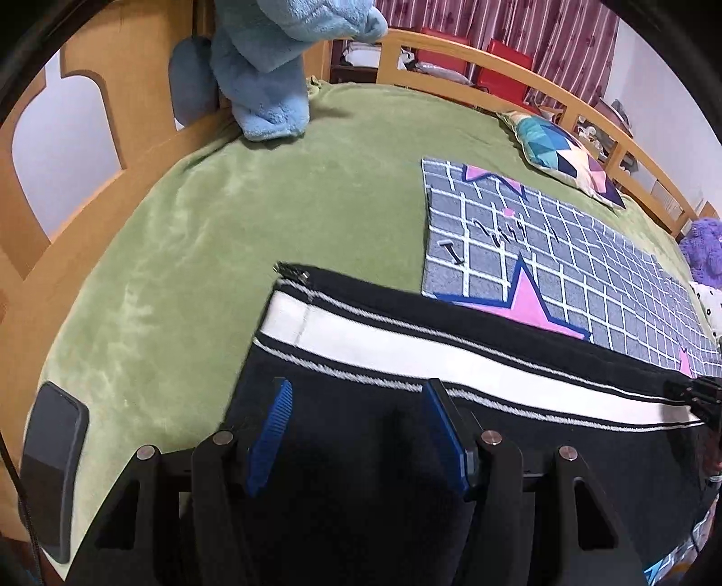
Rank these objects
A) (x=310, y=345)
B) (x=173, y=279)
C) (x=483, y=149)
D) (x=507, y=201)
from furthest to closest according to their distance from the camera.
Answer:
1. (x=483, y=149)
2. (x=507, y=201)
3. (x=173, y=279)
4. (x=310, y=345)

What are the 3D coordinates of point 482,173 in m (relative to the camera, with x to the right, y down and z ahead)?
(0.203, -0.226, 0.375)

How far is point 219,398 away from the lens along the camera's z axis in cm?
15.8

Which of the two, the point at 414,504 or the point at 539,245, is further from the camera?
the point at 539,245

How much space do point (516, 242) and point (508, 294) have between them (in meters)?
0.09

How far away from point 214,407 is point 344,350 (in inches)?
3.61

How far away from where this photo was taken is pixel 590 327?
23.0cm

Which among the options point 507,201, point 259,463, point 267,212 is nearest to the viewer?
point 259,463

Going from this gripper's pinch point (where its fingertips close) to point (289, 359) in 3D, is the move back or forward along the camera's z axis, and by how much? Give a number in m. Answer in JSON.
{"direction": "forward", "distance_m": 0.022}

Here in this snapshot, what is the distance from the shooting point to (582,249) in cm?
29.0

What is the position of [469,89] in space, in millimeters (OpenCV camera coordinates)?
(363, -724, 621)

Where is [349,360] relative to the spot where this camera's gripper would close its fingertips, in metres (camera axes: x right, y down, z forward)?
(-0.004, -0.008, 0.027)

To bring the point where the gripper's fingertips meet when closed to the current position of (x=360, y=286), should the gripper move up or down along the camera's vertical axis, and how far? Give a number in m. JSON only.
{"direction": "up", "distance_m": 0.052}

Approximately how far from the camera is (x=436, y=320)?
7.07 inches

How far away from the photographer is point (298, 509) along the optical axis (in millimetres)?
114

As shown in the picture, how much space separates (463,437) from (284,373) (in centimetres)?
10.3

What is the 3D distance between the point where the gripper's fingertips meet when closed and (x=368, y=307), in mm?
58

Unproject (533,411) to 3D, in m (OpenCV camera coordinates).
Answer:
(0.124, 0.069, 0.157)

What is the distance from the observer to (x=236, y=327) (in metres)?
0.19

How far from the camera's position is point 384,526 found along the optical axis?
0.11 metres

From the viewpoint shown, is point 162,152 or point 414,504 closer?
point 414,504

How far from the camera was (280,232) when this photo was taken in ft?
0.83

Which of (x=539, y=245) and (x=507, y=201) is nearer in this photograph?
(x=539, y=245)

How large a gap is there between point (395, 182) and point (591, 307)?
11.55 inches

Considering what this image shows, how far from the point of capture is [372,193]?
0.31 m

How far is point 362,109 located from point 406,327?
62.1cm

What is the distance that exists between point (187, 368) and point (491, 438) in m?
0.18
